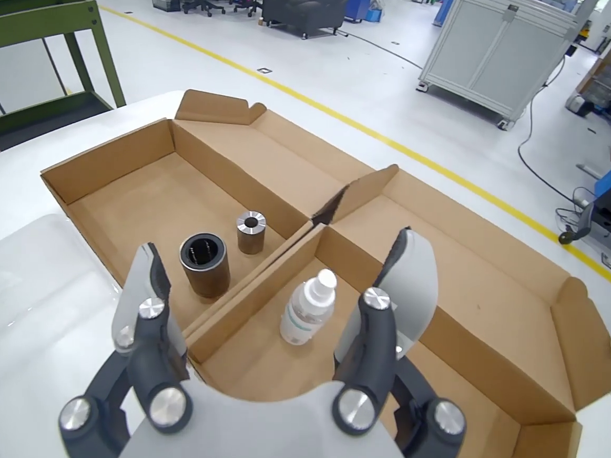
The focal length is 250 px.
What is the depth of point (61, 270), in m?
0.303
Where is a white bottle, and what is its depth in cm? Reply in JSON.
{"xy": [309, 308], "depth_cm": 20.8}
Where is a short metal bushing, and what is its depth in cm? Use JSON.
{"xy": [209, 265], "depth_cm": 26.8}
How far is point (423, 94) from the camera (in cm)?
231.4
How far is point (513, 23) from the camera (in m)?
1.617
